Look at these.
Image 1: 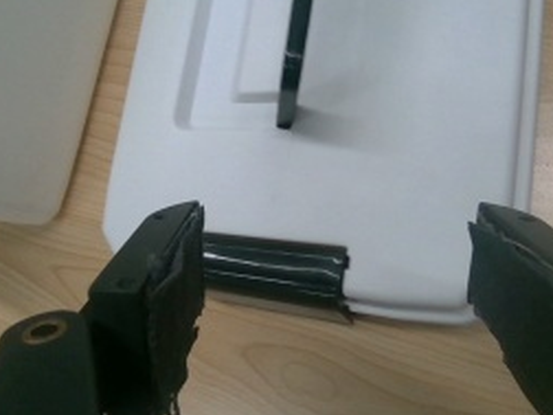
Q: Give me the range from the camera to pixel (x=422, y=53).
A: about 17.2 centimeters
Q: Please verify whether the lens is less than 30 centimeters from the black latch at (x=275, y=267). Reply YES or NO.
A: YES
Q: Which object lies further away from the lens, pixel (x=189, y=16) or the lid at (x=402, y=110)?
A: pixel (x=189, y=16)
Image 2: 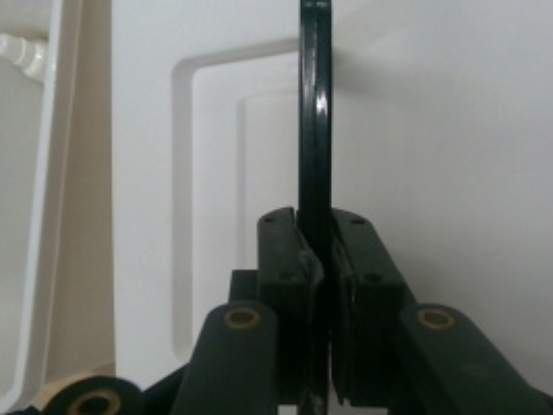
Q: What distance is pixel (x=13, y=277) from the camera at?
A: about 35.9 centimeters
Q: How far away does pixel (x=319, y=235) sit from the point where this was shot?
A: about 9.5 centimeters
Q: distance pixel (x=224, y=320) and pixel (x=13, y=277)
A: about 35.3 centimeters
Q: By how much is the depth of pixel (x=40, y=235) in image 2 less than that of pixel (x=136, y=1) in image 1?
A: 7.4 centimeters
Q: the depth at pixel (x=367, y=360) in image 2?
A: about 7.9 centimeters
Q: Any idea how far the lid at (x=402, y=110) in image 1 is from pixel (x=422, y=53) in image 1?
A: about 2.3 centimeters
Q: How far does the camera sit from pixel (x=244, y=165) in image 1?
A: about 19.5 centimeters
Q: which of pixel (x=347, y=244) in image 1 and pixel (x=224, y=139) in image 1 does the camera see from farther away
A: pixel (x=224, y=139) in image 1
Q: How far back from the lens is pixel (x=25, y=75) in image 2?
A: about 35.8 centimeters
